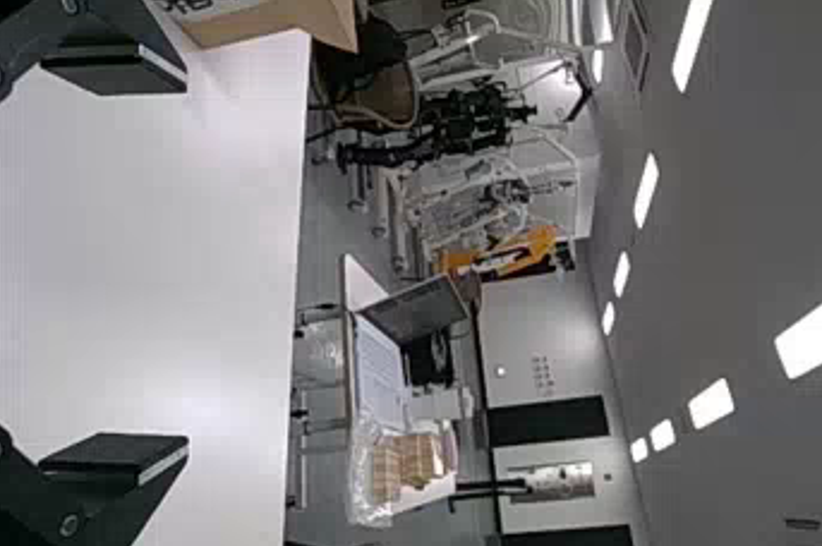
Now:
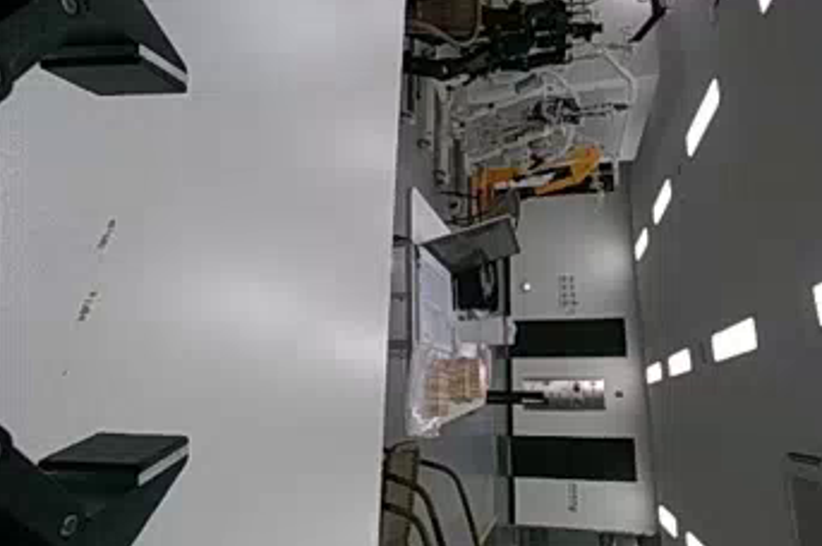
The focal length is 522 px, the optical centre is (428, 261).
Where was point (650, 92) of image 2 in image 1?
[594, 171]
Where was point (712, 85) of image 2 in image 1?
[649, 159]
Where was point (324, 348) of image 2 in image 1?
[177, 386]
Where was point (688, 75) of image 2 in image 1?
[626, 151]
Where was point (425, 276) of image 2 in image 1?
[365, 348]
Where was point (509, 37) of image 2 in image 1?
[450, 123]
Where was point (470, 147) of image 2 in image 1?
[429, 233]
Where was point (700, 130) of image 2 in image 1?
[646, 202]
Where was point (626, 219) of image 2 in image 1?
[590, 295]
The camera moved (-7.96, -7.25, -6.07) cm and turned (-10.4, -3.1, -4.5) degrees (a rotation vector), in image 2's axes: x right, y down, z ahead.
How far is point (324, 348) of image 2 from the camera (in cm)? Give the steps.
Match in image 1: (177, 386)
Lens distortion: small
With the camera's turn undone = (177, 386) rotated by (10.4, 3.1, 4.5) degrees = (211, 269)
Disparity in x = 211 - 324 = -113 px
Pixels from centre = 211 - 428 = -217 px
Depth = (focal length · move right - pixels from centre · move ahead) / disparity = (522 · (-7.96) - (-217) · (-6.07)) / (-113) = (-4155.12 - 1317.19) / (-113) = -5472.31 / (-113) = 48.4 cm
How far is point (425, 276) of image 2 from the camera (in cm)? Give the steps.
Match in image 1: (365, 348)
Lens distortion: small
With the camera's turn undone = (365, 348) rotated by (10.4, 3.1, 4.5) degrees = (391, 248)
Disparity in x = 391 - 425 = -34 px
Pixels from centre = 391 - 428 = -37 px
Depth = (focal length · move right - pixels from centre · move ahead) / disparity = (522 · (-7.96) - (-37) · (-6.07)) / (-34) = (-4155.12 - 224.59) / (-34) = -4379.71 / (-34) = 128.8 cm
